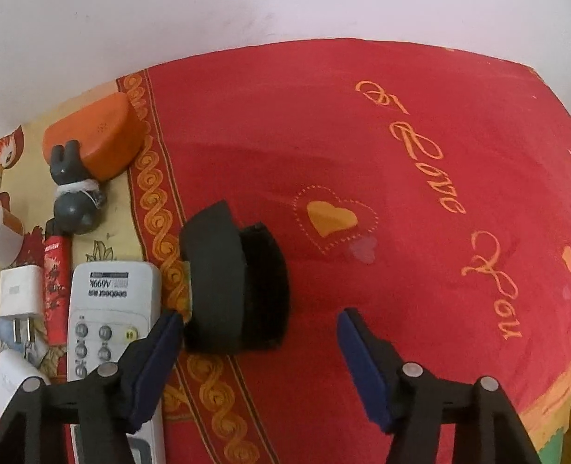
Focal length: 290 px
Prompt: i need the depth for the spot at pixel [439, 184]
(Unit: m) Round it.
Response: 0.19 m

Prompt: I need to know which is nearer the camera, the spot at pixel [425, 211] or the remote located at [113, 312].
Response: The remote located at [113, 312]

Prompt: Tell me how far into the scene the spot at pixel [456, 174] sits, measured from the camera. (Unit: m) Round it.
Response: 0.19 m

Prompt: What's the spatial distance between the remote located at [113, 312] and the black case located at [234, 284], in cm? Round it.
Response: 8 cm

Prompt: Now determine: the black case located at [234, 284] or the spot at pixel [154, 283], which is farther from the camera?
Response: The spot at pixel [154, 283]

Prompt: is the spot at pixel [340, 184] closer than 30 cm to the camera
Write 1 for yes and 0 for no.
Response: 1

